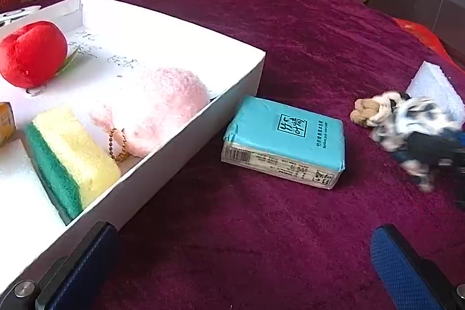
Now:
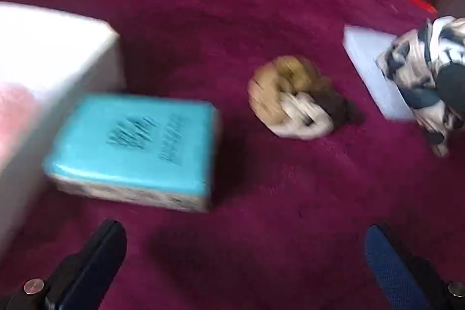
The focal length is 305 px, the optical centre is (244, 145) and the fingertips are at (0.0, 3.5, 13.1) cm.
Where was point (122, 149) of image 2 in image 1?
[284, 133]
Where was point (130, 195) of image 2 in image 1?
[284, 168]
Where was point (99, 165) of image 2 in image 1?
[269, 141]
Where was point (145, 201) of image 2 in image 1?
[294, 174]
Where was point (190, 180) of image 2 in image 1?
[337, 161]
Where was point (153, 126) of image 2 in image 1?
[304, 122]
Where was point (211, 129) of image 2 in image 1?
[343, 133]
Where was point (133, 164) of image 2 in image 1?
[295, 144]
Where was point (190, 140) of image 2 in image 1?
[334, 136]
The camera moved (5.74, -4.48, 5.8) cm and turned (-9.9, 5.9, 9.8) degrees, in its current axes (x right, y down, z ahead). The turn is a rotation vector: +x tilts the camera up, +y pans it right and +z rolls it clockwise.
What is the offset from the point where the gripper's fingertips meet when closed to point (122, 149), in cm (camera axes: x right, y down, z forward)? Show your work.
In image 1: (284, 133)
Lens distortion: small
With the camera's turn undone = (284, 133) rotated by (9.9, -5.9, -9.8) degrees = (246, 76)
Shift in x = 246 − 122 = 124 px
Pixels from centre = 246 − 244 = 2 px
Depth = (focal length × move right − pixels from centre × move ahead) ÷ shift = (305 × 5.74 − 2 × 5.8) ÷ 124 = (1750.7 − 11.6) ÷ 124 = 1739.1 ÷ 124 = 14.0 cm
Right of the camera ≈ -6.0 cm
Down from the camera ≈ 0.2 cm
From the fingertips = (right, down, depth) − fingertips = (-6.0, 0.2, 14.0) − (0.0, 3.5, 13.1) = (-6.0, -3.3, 0.9) cm
If I closed now, would that point be between the fingertips? no
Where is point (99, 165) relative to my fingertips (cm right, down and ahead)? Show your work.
In image 1: (269, 141)
Lens distortion: too large to triangulate
Depth ≈ 12.6 cm
Right of the camera ≈ -6.5 cm
Down from the camera ≈ 0.9 cm
From the fingertips = (right, down, depth) − fingertips = (-6.5, 0.9, 12.6) − (0.0, 3.5, 13.1) = (-6.5, -2.6, -0.5) cm
If I closed now, would that point be between the fingertips? no
